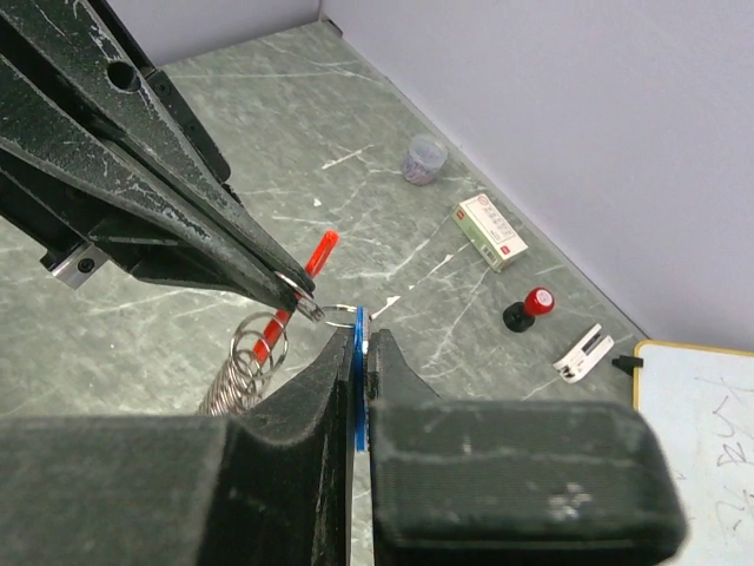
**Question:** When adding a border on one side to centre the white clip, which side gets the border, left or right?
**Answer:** Right.

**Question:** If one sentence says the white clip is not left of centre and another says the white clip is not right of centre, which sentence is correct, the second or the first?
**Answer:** The first.

